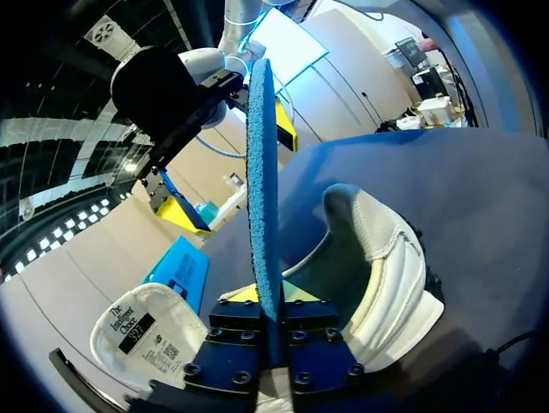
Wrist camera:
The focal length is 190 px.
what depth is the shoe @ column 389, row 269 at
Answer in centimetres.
7 cm.
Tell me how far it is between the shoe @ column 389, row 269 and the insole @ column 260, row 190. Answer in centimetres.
7 cm.
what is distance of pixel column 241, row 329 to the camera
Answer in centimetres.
7 cm.
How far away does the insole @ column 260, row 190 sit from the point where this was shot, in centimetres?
7 cm.
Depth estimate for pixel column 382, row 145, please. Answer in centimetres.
35 cm.
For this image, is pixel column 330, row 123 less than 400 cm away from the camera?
Yes.
